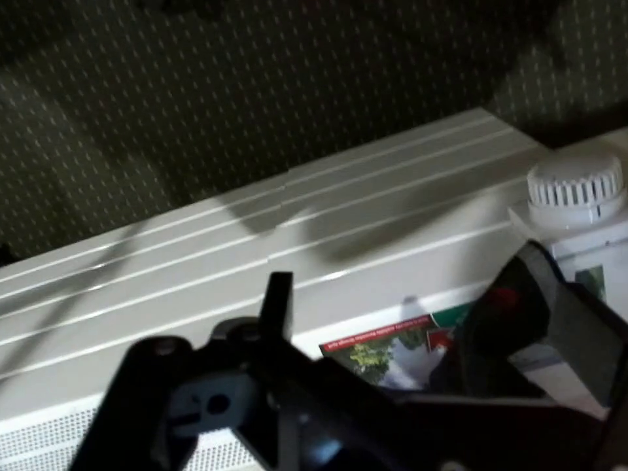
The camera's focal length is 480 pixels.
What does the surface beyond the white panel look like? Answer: It is a dark surface covered in small, light specks.
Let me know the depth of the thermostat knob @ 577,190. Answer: The camera is 315 mm from the thermostat knob @ 577,190.
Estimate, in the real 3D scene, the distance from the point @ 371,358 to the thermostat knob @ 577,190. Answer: That's roughly 186 mm.
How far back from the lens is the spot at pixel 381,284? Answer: Its depth is about 372 mm.
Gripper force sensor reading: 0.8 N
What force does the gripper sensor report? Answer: 0.8 N
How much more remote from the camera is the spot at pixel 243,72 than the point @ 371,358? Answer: It's 480 mm farther away.
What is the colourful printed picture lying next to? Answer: A white ridged panel
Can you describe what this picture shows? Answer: A dark gripper is in front of a white ridged panel, with a colourful printed picture and a round white ribbed knob nearby and a dark speckled surface behind.
